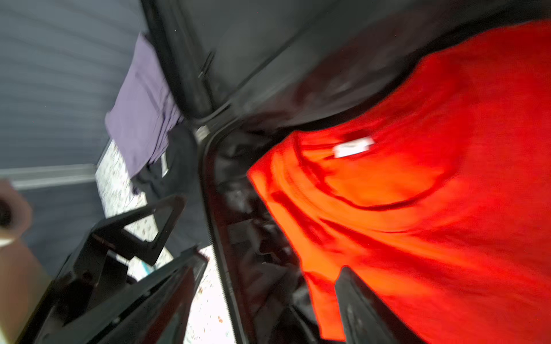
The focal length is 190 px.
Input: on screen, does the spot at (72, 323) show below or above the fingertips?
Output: In the image, the spot at (72, 323) is below the fingertips.
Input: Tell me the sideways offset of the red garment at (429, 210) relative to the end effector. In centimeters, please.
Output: 13.5 cm right to line up with the red garment at (429, 210).
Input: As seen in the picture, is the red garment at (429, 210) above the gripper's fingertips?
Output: Yes.
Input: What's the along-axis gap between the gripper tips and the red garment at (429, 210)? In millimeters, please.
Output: About 62 mm.
